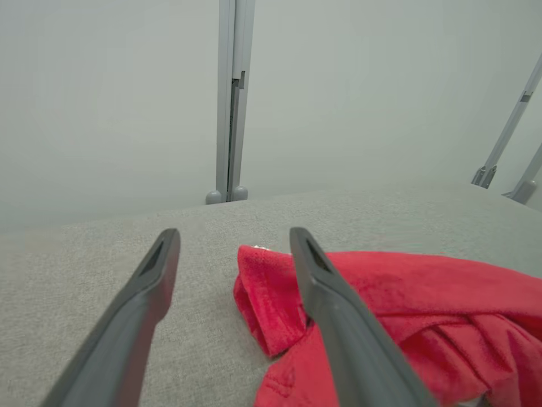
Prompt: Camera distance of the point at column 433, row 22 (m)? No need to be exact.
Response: 0.67 m

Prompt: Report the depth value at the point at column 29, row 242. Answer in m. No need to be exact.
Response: 0.26 m

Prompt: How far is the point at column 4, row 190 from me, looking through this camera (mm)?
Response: 436 mm

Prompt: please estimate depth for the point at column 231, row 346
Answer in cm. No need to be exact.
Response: 19 cm

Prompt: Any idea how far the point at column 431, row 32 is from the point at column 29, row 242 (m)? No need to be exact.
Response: 0.88 m

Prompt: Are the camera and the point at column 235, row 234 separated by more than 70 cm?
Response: Nope

